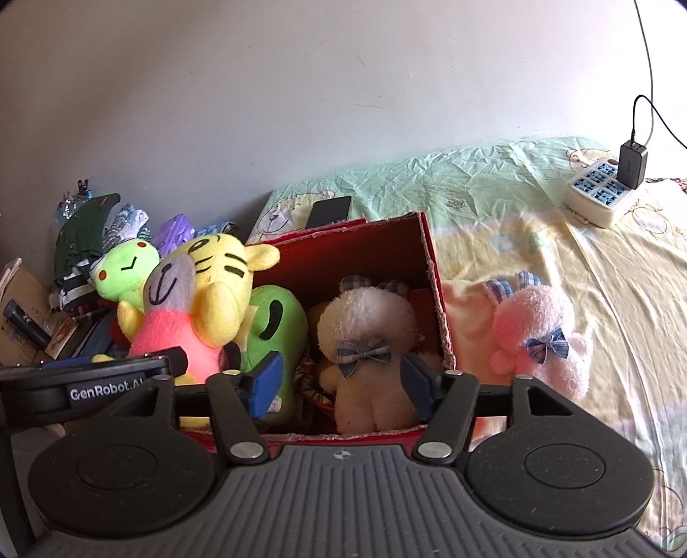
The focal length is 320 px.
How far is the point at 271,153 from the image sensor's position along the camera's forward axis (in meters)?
0.635

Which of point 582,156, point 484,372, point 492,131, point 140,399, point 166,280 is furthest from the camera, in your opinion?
point 492,131

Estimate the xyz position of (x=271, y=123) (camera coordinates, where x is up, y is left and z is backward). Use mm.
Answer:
(316, 148, -587)

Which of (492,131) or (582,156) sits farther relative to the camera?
(492,131)

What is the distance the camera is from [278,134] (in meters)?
0.604

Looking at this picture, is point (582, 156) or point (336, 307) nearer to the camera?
point (336, 307)

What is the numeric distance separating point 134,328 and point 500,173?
56.4 cm

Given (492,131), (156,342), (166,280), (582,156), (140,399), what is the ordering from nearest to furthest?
(140,399) → (156,342) → (166,280) → (582,156) → (492,131)

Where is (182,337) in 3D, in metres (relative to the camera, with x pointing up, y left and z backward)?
(-0.041, 0.115, -0.205)

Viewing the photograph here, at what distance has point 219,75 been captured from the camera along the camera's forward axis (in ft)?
1.665

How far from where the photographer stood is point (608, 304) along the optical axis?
0.881 feet

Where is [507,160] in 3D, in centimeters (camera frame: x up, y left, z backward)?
(21.8, -29.9, -50.4)

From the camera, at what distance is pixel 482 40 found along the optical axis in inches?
16.30

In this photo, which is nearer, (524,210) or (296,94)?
(524,210)

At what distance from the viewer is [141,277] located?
46.7cm

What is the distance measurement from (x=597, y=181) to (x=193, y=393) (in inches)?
21.05

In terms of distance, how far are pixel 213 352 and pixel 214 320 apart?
2.9cm

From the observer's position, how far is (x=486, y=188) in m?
0.467

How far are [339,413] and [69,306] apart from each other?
733 millimetres

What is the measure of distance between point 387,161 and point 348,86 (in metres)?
0.174

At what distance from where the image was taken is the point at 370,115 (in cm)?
55.8

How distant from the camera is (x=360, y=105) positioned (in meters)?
0.547

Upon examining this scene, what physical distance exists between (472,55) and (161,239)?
2.350 feet
